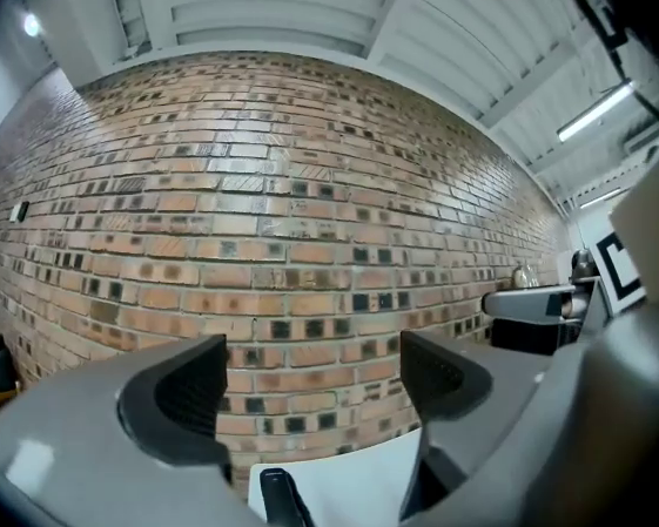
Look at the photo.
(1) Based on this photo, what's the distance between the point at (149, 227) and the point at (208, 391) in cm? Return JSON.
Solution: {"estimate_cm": 39.3}
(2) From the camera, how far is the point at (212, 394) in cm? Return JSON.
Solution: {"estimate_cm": 7.0}
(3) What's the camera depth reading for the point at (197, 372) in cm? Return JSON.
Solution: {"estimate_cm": 6.1}
